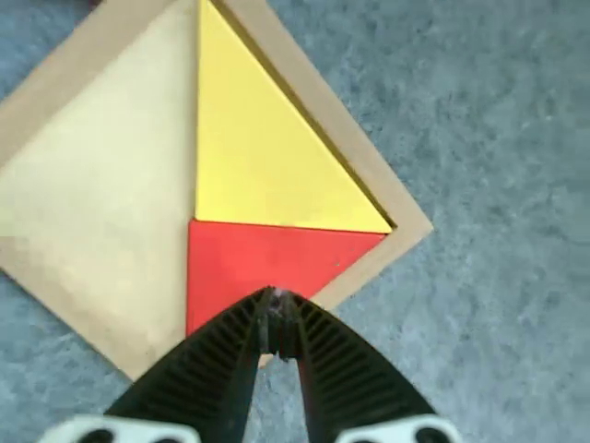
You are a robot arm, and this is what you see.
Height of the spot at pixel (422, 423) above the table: 8.5 centimeters.
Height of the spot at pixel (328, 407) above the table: 7.4 centimeters.
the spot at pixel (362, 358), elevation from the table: 6.1 centimeters.
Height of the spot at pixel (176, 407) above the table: 7.5 centimeters.
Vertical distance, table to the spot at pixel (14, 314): 0.0 centimeters.
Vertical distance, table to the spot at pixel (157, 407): 7.5 centimeters.
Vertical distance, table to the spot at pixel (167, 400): 7.3 centimeters.
